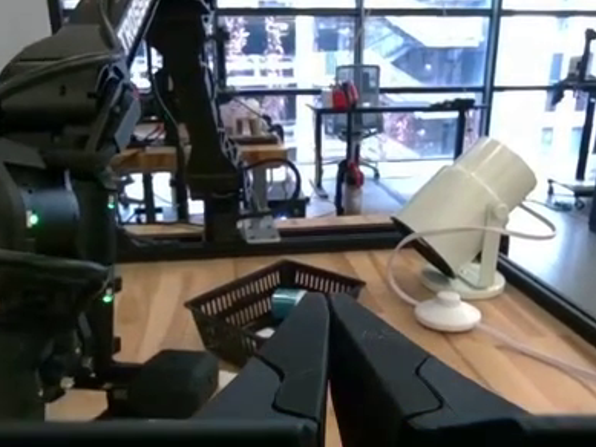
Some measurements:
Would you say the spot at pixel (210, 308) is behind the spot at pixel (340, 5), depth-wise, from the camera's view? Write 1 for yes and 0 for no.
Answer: 0
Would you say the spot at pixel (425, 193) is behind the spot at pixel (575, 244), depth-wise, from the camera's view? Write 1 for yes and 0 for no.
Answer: 0
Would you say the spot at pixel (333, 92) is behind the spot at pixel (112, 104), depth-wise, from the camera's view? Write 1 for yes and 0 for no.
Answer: 1
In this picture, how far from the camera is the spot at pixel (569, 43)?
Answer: Somewhere near 14.6 feet.
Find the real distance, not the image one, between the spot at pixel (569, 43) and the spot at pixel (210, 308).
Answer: approx 16.2 feet
